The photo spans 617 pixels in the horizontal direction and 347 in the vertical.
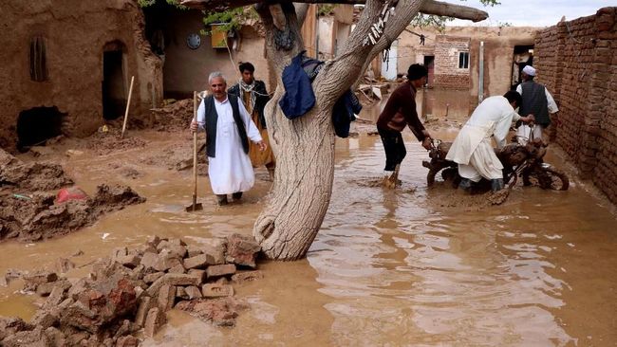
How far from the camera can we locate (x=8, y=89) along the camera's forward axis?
998cm

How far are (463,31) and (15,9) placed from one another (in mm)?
21776

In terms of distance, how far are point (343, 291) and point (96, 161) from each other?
6.80 metres

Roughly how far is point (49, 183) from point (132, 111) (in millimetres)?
5411

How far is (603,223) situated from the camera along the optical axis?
21.2 feet

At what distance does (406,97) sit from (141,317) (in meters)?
4.97

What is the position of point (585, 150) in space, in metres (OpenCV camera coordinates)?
(4.04, -0.34, 8.55)

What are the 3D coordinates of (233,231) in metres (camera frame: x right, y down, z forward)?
(-0.77, 0.61, 6.09)

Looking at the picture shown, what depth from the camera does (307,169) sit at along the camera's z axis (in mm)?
5176

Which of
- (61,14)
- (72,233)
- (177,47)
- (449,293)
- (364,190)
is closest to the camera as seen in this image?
(449,293)

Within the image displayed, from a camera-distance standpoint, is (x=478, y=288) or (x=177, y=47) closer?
(x=478, y=288)

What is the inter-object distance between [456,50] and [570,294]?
26.5 meters

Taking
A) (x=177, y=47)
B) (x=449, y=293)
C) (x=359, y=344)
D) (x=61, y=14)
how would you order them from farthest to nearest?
(x=177, y=47) > (x=61, y=14) > (x=449, y=293) > (x=359, y=344)

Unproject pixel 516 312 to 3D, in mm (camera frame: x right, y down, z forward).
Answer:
(1480, 988, 4164)

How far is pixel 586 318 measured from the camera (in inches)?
160

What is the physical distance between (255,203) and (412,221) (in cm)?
197

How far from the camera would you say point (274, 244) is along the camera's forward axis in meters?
5.16

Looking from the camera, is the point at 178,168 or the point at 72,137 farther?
the point at 72,137

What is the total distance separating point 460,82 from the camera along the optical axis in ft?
97.3

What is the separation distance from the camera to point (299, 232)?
5.16 meters

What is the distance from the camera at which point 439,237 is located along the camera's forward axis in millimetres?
5984

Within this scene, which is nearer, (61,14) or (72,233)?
(72,233)

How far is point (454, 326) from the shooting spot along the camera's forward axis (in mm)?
3953
